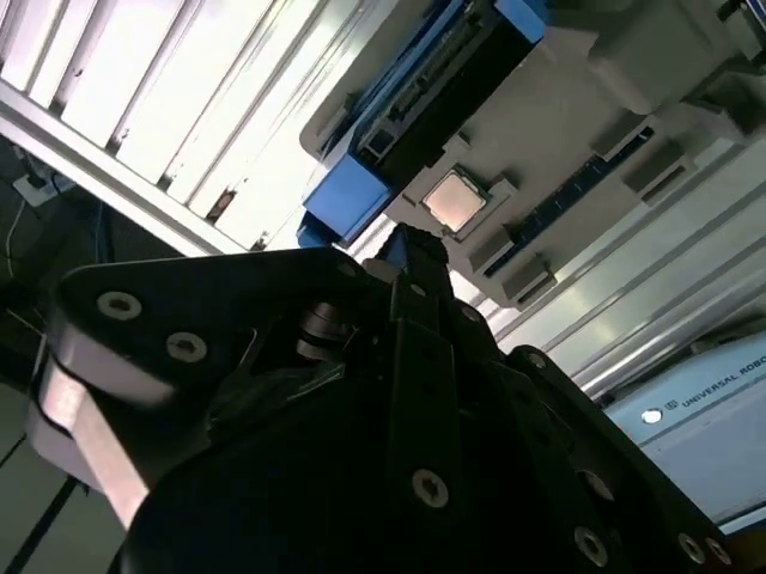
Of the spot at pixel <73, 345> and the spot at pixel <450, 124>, the spot at pixel <450, 124> is lower.
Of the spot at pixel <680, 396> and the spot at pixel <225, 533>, the spot at pixel <680, 396> is lower.
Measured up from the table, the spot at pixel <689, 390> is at 0.033 m.
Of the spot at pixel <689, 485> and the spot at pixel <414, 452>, the spot at pixel <689, 485> is lower.
